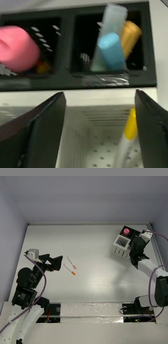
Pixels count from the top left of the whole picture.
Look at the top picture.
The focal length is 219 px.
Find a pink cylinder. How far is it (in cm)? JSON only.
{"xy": [14, 48], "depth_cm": 21.4}
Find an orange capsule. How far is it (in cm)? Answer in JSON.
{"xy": [129, 37], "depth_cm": 24.6}
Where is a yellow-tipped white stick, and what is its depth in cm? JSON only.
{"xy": [122, 155], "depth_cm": 21.6}
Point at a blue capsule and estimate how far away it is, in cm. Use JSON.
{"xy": [110, 50], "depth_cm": 21.8}
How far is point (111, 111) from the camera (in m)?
0.207
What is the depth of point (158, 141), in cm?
8.1
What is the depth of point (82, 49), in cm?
25.8
